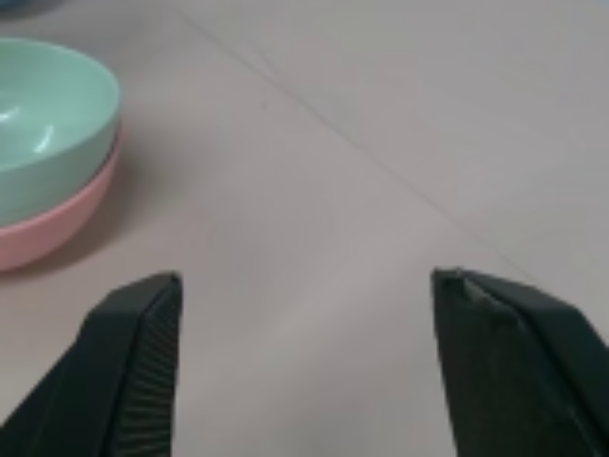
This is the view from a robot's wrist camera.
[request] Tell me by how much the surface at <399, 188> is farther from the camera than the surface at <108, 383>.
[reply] 30cm.
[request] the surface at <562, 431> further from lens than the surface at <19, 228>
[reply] No.
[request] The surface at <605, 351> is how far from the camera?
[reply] 7cm.
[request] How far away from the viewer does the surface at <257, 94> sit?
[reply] 40cm.
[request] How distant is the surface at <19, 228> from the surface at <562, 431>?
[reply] 21cm.
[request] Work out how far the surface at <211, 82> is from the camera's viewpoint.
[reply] 40cm.
